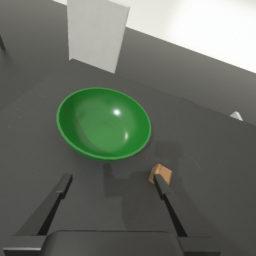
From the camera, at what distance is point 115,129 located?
9.88 inches

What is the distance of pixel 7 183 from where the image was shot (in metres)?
0.15

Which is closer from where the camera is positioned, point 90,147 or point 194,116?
point 90,147

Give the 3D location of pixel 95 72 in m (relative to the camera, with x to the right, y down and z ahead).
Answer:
(-0.093, -0.156, 0.363)

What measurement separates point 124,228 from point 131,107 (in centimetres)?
18.6

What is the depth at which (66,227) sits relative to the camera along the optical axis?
14.4 centimetres

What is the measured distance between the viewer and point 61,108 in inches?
7.44

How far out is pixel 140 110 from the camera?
0.24 m

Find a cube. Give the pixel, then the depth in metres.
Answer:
(162, 171), 0.203 metres

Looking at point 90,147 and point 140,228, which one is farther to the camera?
point 90,147

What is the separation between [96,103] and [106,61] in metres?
1.56

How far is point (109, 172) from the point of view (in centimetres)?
20.0

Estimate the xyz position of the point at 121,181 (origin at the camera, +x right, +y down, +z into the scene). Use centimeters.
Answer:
(-1.1, 7.9, 19.7)

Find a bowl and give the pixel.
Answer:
[103,124]

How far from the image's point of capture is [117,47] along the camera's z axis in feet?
4.80

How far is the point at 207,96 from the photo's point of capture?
2.36 meters

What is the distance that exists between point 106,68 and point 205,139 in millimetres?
1613

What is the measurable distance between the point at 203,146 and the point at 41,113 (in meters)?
0.33
